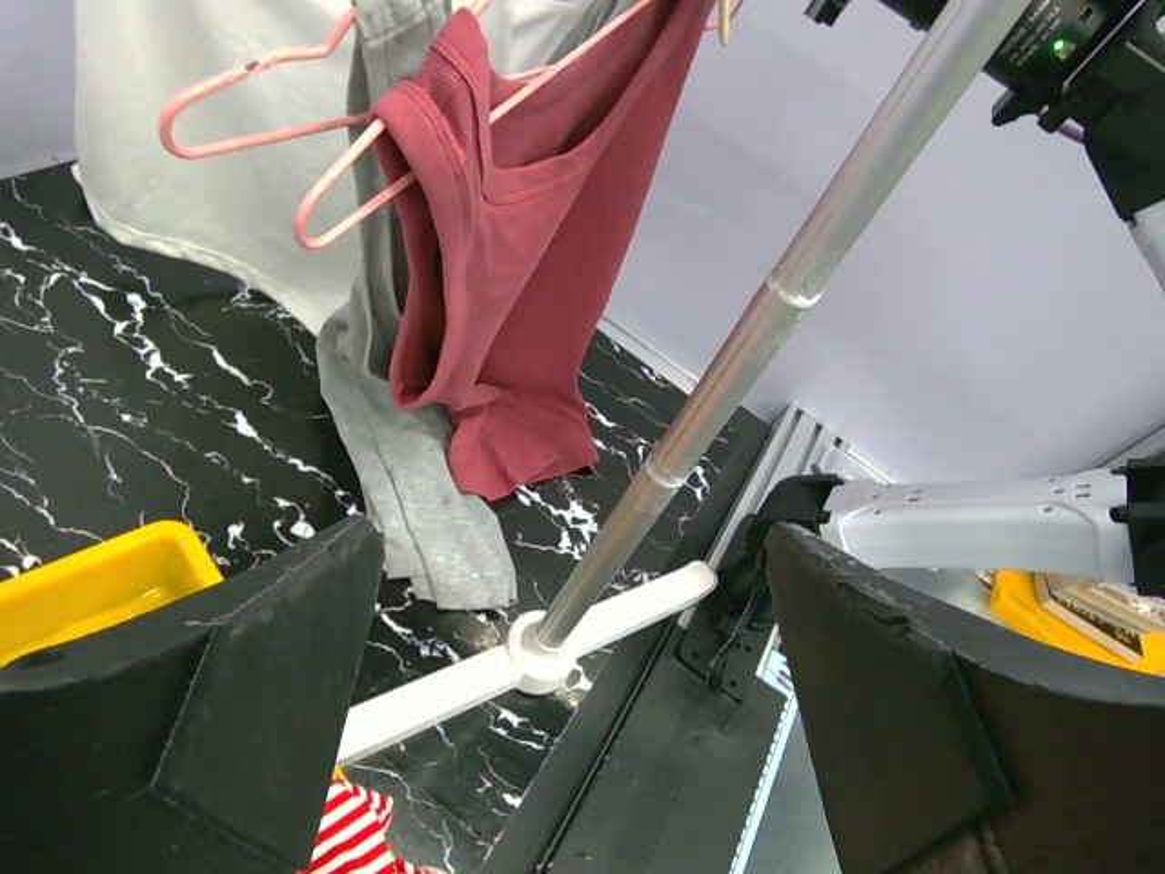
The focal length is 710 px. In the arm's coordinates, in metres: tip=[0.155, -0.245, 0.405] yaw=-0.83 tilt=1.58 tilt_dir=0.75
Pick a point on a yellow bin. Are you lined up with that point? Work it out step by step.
Yellow bin: pixel (139, 572)
Where the gripper would land if it went straight down: (379, 816)
Offset right in the picture: about -0.168 m
Offset up in the picture: about 0.150 m
Picture right, in the arm's axes = (cos(yaw), sin(yaw)) = (cos(-0.83), sin(-0.83)) = (0.675, -0.738)
Picture up, in the arm's axes = (-sin(yaw), cos(yaw)) = (0.738, 0.675)
Move = offset right * picture right + offset up * picture up = -0.168 * (0.675, -0.738) + 0.150 * (0.738, 0.675) = (-0.003, 0.225) m
Target = tip + move = (0.155, -0.245) + (-0.003, 0.225) = (0.152, -0.020) m
Distance to move = sqrt((-0.003)^2 + 0.225^2) = 0.225 m
Lined up (within 0.02 m)? 0.225 >= 0.02, so no
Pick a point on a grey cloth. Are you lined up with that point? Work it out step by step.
Grey cloth: pixel (443, 532)
Where the gripper would land if it went straight down: (379, 816)
Offset right in the picture: about 0.024 m
Offset up in the picture: about 0.241 m
Picture right, in the arm's axes = (cos(yaw), sin(yaw)) = (cos(-0.83), sin(-0.83)) = (0.675, -0.738)
Picture up, in the arm's axes = (-sin(yaw), cos(yaw)) = (0.738, 0.675)
Move = offset right * picture right + offset up * picture up = 0.024 * (0.675, -0.738) + 0.241 * (0.738, 0.675) = (0.194, 0.145) m
Target = tip + move = (0.155, -0.245) + (0.194, 0.145) = (0.349, -0.100) m
Distance to move = sqrt(0.194^2 + 0.145^2) = 0.242 m
Lined up (within 0.02 m)? 0.242 >= 0.02, so no
